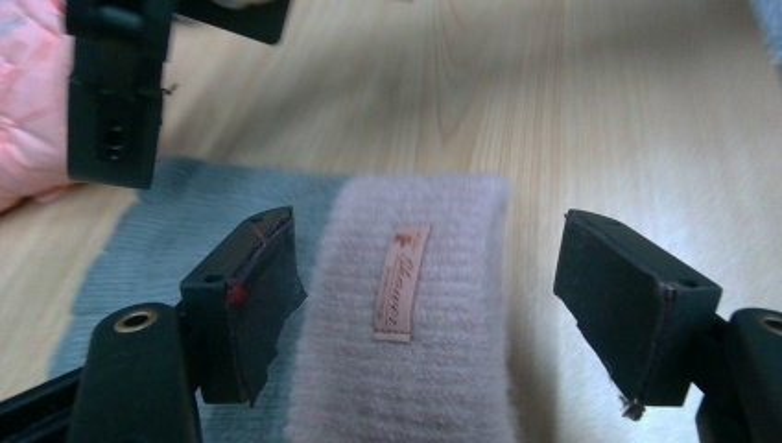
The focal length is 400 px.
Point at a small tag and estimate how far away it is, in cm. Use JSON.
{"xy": [408, 242], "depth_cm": 14.9}
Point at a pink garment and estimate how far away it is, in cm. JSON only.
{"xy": [34, 39], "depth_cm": 18.8}
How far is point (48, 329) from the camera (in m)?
0.162
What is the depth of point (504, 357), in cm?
12.2
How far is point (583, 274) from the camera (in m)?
0.089
